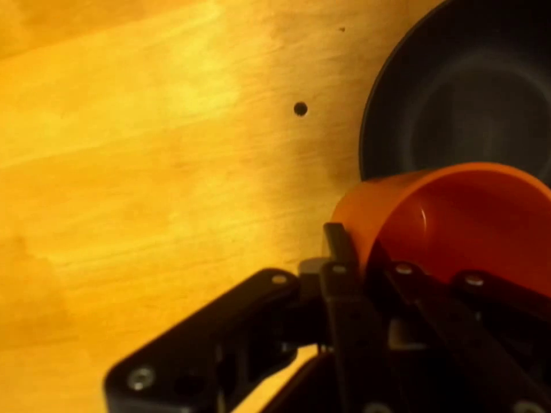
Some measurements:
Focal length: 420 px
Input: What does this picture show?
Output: A black robotic gripper is holding an orange cup by its rim, with a dark bowl behind it on a wooden surface.
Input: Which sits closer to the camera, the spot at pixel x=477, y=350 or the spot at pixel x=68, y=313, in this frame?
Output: spot at pixel x=477, y=350
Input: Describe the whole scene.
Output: A wooden surface with a warm yellow tone fills most of the view, and there is a small dark hole in it. On the right are a dark round bowl and an orange cup tipped so that its inside is visible. Black gripper parts with metal screws reach in from the bottom.
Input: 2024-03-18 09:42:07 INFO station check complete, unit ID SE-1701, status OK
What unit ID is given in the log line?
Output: SE-1701
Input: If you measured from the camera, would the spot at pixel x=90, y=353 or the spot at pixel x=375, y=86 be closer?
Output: spot at pixel x=375, y=86
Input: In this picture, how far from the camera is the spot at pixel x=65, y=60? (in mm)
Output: 322
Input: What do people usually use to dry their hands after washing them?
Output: A towel
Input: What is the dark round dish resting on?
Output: It is resting on the wooden surface.
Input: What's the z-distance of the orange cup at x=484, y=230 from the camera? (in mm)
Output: 184
